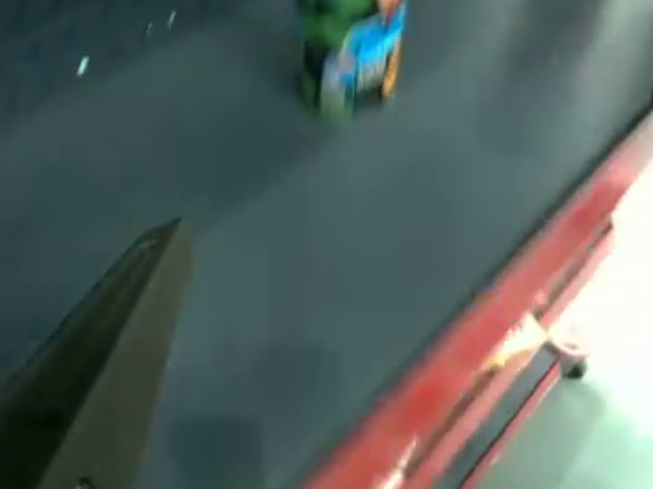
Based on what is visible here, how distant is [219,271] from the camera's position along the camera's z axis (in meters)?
0.331

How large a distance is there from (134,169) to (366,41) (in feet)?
0.519

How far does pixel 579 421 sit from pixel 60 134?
1.154 m

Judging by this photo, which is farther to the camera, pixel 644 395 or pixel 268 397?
pixel 644 395

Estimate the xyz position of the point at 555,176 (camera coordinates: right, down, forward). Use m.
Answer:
(0.144, -0.042, 0.373)

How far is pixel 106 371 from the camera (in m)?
0.090

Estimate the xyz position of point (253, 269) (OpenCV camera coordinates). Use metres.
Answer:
(-0.039, 0.014, 0.331)

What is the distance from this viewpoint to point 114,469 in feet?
0.301

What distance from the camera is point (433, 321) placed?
0.310 meters

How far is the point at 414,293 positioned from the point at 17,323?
7.81 inches

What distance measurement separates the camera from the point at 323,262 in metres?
0.334

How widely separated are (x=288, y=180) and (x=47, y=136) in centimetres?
15.3

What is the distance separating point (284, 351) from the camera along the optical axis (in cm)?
30.1

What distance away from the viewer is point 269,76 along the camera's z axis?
43.1cm

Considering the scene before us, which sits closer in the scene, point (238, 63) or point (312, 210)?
point (312, 210)

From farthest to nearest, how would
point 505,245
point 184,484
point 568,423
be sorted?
point 568,423 → point 505,245 → point 184,484

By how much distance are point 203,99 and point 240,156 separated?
6.1 cm

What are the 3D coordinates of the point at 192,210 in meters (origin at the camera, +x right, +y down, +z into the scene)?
(-0.076, -0.019, 0.357)

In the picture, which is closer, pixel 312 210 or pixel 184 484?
pixel 184 484

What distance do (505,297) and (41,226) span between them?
0.848 feet

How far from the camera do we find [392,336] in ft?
1.001

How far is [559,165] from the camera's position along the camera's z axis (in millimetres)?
378

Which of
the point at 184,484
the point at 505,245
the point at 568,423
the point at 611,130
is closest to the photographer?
the point at 184,484
